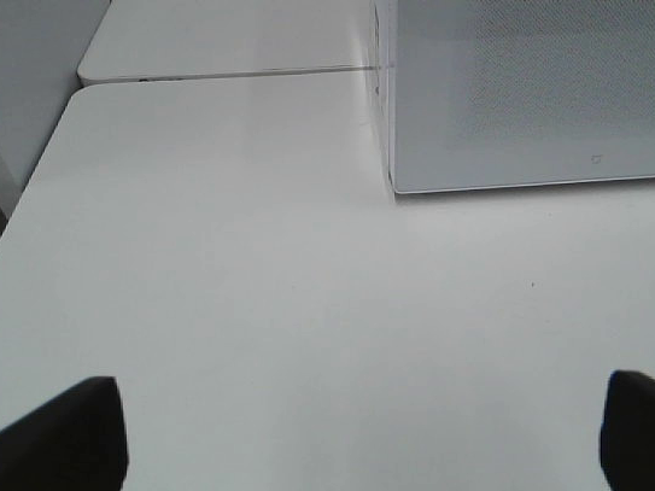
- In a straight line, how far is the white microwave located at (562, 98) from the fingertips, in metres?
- ~0.400 metres
